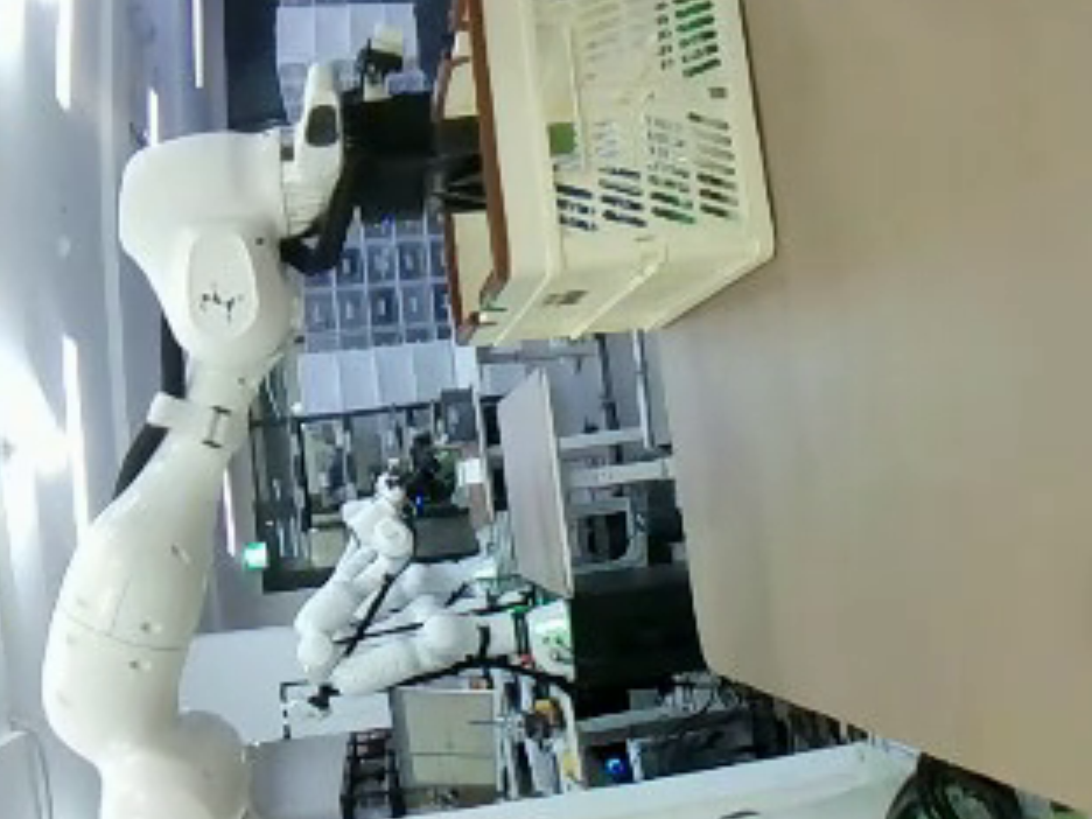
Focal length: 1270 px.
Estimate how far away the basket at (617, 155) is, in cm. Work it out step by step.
Real size: about 20.3 cm
Edges: (483, 146), (759, 127)
Apparent size = sqrt((759 - 483)^2 + (146 - 127)^2) = 277 px
Distance from the camera = focal length * real size / apparent size = 1270 * 20.3 / 277 = 93.1 cm
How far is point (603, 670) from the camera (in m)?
2.91
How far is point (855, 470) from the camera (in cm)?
82.2
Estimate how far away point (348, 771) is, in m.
5.15
